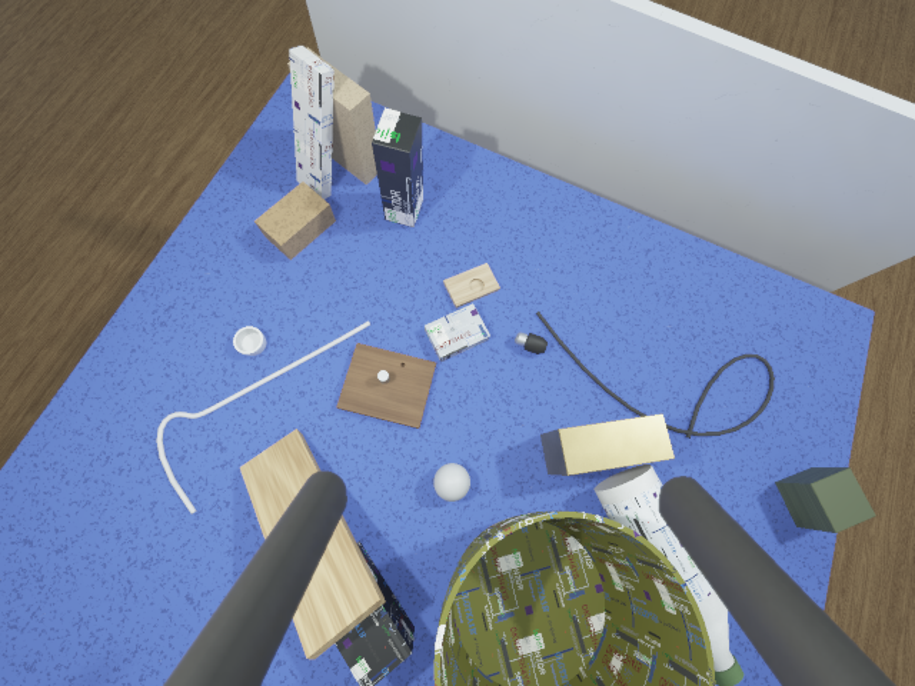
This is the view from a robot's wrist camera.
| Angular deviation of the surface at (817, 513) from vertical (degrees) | 1 |
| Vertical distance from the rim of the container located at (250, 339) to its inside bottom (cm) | 1.5 |
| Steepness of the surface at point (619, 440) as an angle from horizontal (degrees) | 0 |
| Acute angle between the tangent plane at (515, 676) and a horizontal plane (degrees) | 0 |
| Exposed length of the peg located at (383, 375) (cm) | 1.9 |
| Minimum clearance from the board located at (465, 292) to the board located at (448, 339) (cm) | 0.8 |
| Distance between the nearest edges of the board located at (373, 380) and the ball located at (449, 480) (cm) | 5.0 |
